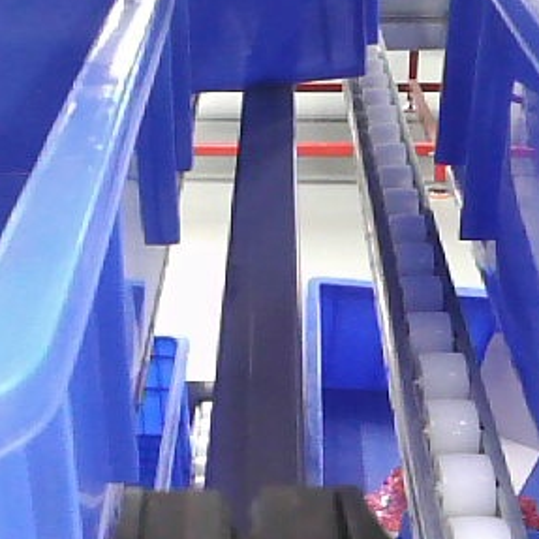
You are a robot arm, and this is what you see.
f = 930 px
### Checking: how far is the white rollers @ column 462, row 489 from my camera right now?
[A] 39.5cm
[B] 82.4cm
[A]

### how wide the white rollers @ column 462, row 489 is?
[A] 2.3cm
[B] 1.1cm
[A]

